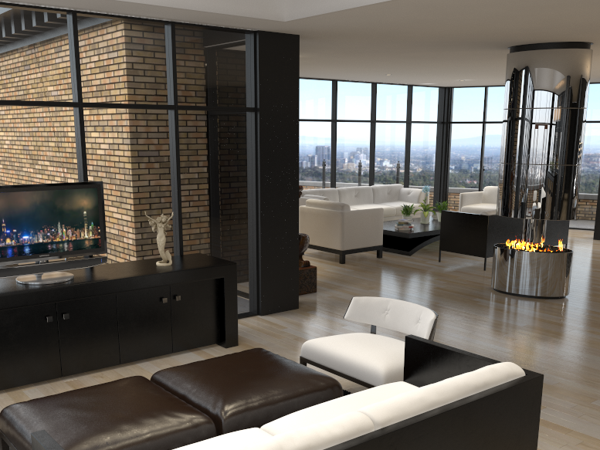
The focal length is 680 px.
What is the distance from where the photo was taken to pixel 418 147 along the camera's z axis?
14050mm

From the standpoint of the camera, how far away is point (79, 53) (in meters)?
5.54

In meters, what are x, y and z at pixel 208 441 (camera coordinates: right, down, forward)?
(-0.40, 0.93, 2.88)

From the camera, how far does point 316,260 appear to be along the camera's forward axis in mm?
9960

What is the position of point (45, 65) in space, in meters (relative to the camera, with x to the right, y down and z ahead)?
(-1.98, -1.23, 5.44)

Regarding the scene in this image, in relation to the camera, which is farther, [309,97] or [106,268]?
[309,97]

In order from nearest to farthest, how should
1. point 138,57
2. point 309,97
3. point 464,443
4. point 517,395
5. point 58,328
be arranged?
point 464,443, point 517,395, point 58,328, point 138,57, point 309,97

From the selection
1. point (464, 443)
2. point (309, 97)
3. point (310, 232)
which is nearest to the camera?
point (464, 443)

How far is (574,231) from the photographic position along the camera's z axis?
13099 mm

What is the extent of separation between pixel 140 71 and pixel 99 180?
992mm

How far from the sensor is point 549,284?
7.59 m

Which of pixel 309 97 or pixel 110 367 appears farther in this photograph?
pixel 309 97

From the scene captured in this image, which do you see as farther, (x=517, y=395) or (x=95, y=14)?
(x=95, y=14)

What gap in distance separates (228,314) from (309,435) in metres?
3.55

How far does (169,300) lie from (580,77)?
192 inches

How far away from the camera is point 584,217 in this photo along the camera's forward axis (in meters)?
13.3

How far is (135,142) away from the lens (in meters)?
5.96

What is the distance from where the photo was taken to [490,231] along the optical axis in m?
9.21

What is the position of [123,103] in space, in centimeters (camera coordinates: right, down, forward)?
(-149, -102, 586)

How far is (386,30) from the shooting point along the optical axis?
6510 mm

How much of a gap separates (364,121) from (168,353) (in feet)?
27.2

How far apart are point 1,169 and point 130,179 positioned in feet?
3.47

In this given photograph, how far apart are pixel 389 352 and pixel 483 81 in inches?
376
